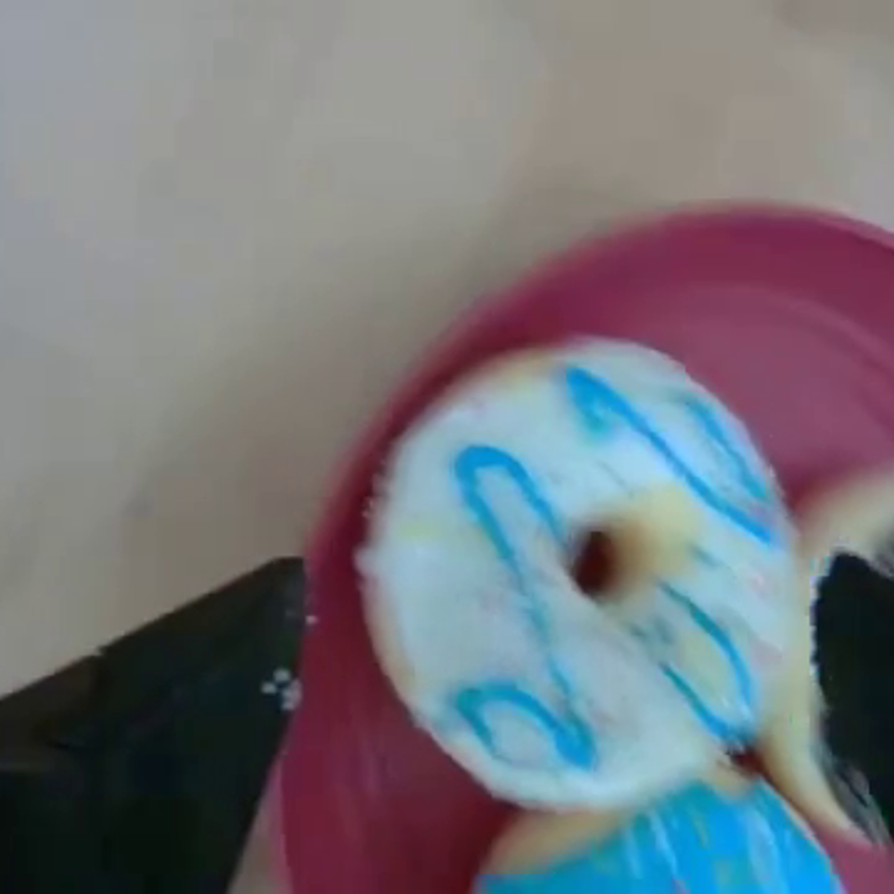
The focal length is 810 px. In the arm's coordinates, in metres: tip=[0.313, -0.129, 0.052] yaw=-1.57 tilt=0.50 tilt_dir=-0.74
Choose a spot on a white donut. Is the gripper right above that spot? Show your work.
White donut: pixel (589, 609)
Going straight down, the gripper lands at: (477, 575)
Error right in the image ≈ 0.020 m
Error up in the image ≈ -0.007 m
Image right, in the arm's axes = (cos(yaw), sin(yaw)) = (cos(-1.57), sin(-1.57)) = (0.001, -1.000)
Image up, in the arm's axes = (-sin(yaw), cos(yaw)) = (1.000, 0.001)
Move = error right × image right + error up × image up = 0.020 × (0.001, -1.000) + (-0.007) × (1.000, 0.001) = (-0.007, -0.020) m
Target = tip + move = (0.313, -0.129) + (-0.007, -0.020) = (0.306, -0.149) m
Length of the move = √((-0.007)² + (-0.020)²) = 0.021 m
Lined up (within 0.02 m)? 0.021 ≥ 0.02, so no
